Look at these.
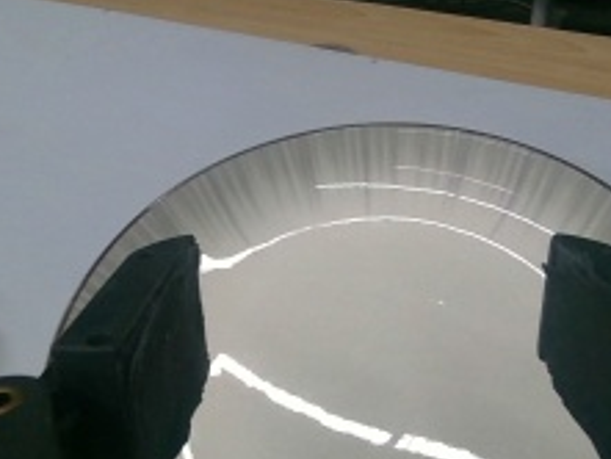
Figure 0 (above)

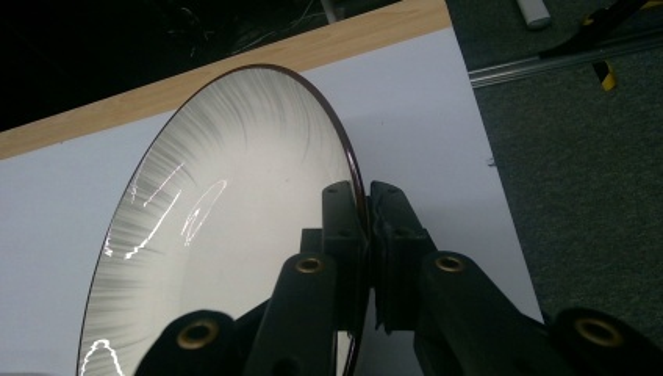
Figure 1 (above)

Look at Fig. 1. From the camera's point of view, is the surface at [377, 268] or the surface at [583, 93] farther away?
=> The surface at [583, 93]
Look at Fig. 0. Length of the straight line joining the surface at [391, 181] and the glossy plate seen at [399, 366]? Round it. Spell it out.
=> Seven centimetres
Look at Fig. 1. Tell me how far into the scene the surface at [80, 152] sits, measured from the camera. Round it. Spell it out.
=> Thirty-three centimetres
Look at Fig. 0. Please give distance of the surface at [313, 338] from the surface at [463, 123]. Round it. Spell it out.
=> Thirteen centimetres
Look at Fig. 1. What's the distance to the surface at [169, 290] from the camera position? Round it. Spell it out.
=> Twenty centimetres
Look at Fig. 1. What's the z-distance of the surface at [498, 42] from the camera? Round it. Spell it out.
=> One hundred twenty-one centimetres
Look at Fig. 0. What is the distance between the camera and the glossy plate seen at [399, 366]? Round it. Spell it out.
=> Nineteen centimetres
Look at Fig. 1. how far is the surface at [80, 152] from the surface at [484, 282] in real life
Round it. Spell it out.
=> Thirty-nine centimetres
